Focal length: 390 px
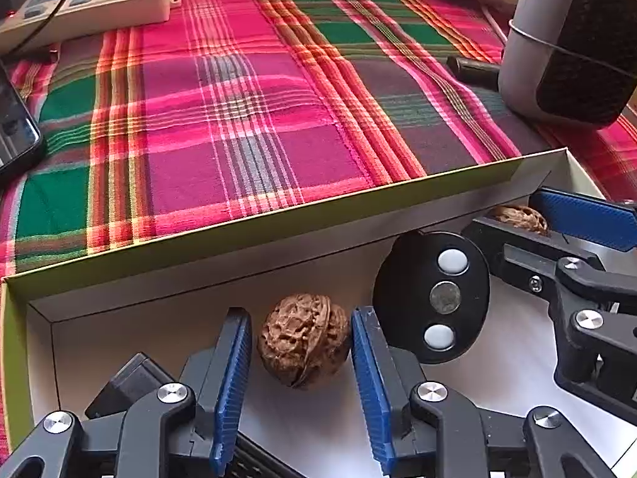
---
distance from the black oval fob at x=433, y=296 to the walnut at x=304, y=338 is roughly 2 in
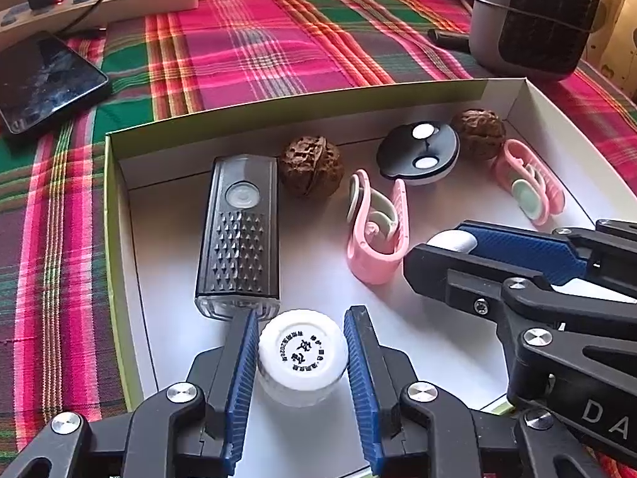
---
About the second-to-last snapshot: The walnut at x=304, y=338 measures 1 in across.
